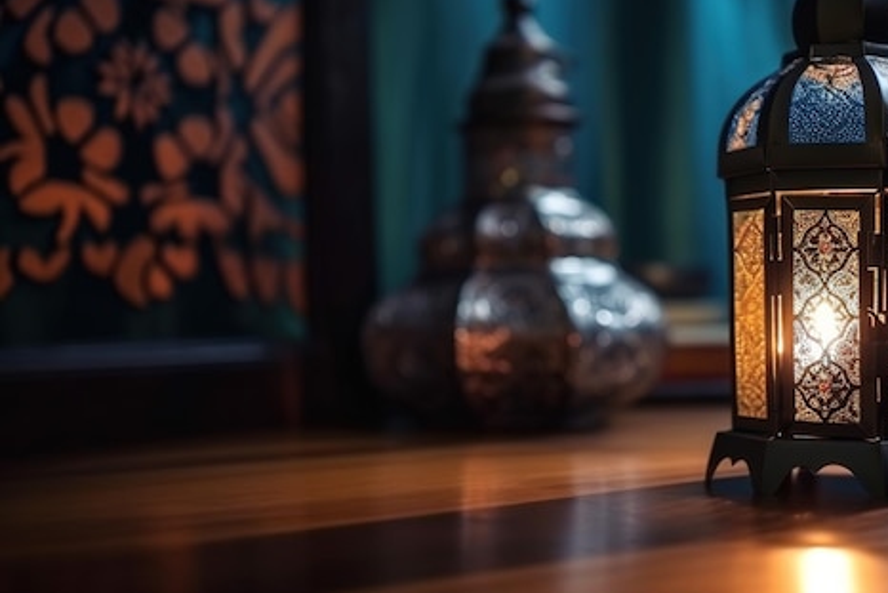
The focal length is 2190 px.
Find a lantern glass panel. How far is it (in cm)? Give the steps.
Location: (826, 315)
Edges: (824, 208), (827, 422)
Apparent size = sqrt((827 - 824)**2 + (422 - 208)**2) = 214 px
Actual size ~ 9.4 cm
Distance = focal length * actual size / apparent size = 2190 * 9.4 / 214 = 96.2 cm
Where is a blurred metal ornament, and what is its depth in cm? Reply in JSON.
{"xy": [519, 271], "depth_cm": 127.3}
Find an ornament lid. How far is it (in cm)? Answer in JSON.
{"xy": [521, 73], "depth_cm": 132.7}
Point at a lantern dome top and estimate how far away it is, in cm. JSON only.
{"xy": [847, 88], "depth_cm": 96.7}
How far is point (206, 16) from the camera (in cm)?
132.3
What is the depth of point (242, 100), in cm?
134.2
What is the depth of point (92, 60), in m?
1.250
